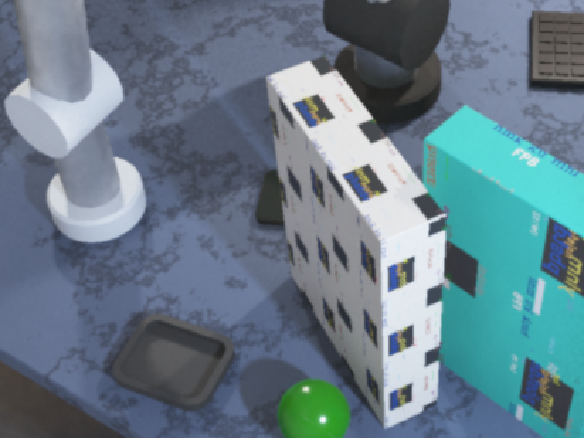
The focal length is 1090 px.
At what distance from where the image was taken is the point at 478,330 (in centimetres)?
96.9

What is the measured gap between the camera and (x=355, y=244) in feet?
2.868

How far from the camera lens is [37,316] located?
113.6cm

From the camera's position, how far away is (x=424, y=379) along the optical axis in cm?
98.3

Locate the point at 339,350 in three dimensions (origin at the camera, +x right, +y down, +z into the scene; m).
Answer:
(0.047, 0.130, 1.070)

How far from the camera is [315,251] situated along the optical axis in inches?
39.66

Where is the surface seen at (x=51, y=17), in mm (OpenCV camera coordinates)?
(-209, -175, 972)

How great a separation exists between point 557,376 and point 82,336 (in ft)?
1.582

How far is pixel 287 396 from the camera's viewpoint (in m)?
0.985

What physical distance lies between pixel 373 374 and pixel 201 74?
530 millimetres

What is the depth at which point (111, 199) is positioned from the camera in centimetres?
118.6

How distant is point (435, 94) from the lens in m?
1.282

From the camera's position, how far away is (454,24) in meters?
1.388

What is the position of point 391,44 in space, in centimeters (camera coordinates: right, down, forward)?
(10.9, -18.9, 118.6)
